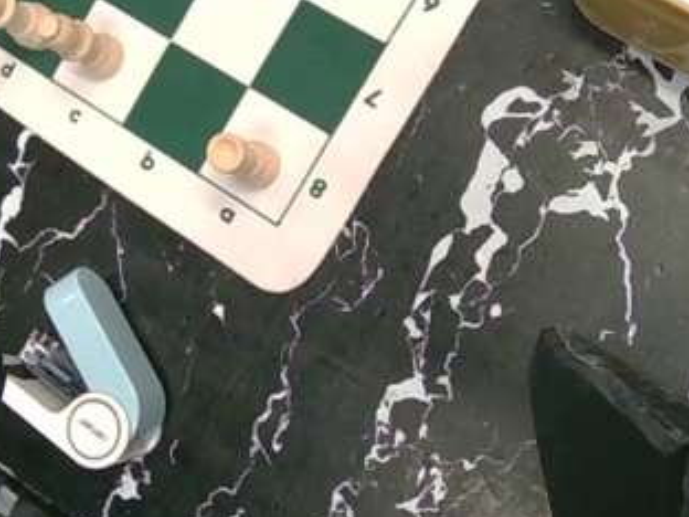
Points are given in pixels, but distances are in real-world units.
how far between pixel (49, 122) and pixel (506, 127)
Around 6.9 inches.
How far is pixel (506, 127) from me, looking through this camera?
Around 12.6 inches.
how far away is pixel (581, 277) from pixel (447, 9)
Around 4.0 inches.
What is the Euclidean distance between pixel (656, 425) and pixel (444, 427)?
Around 8.8 inches.
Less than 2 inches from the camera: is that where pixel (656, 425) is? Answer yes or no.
No.
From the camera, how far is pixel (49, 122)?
Around 14.4 inches.
